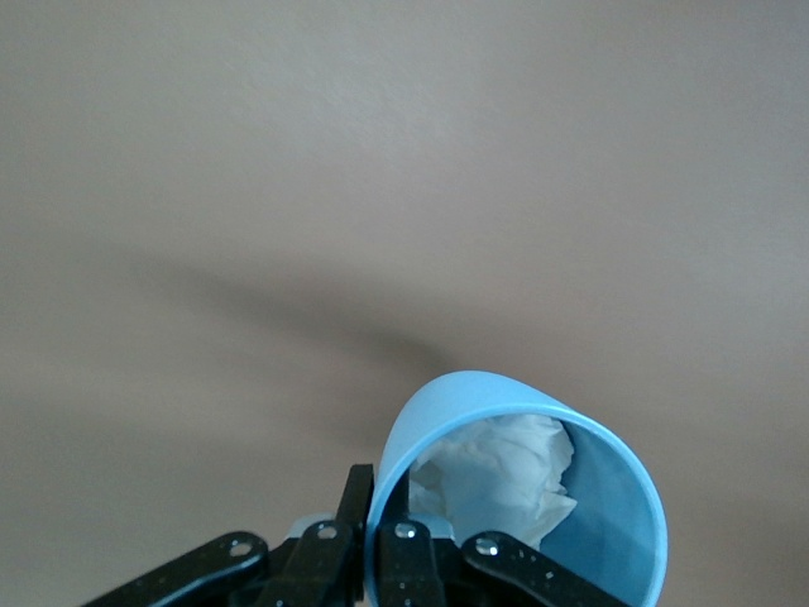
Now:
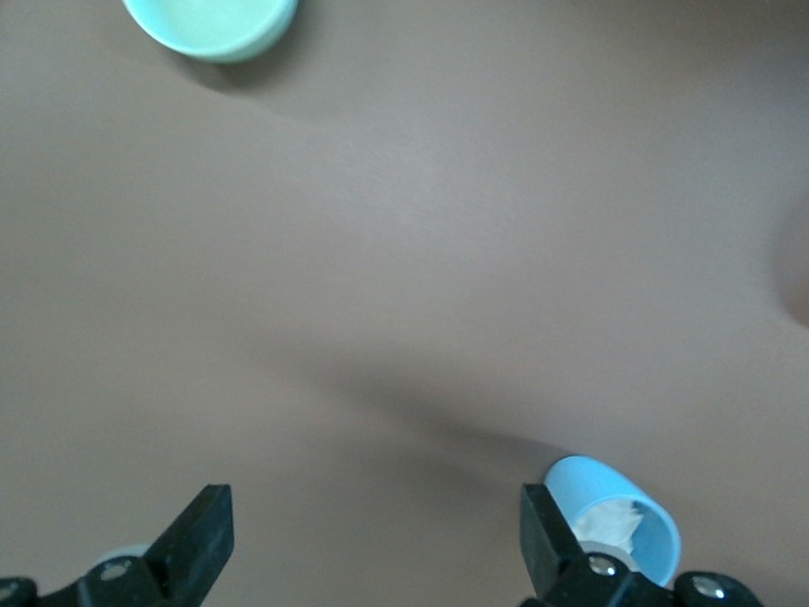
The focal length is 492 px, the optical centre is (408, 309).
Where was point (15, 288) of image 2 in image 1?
out of view
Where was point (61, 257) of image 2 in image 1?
out of view
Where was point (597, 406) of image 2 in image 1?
[670, 362]
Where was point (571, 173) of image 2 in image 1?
[660, 66]
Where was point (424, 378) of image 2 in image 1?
[466, 341]
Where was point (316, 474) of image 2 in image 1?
[333, 465]
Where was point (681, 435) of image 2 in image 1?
[760, 389]
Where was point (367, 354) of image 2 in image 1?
[393, 314]
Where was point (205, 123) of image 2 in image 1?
out of view
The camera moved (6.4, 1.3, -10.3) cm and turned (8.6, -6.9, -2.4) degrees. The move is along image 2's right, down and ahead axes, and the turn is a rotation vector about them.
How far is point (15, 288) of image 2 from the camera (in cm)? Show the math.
In image 1: out of view, so can't triangulate
Estimated depth ≈ 43.4 cm
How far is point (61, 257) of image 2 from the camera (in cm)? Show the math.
In image 1: out of view, so can't triangulate
Estimated depth ≈ 43.0 cm
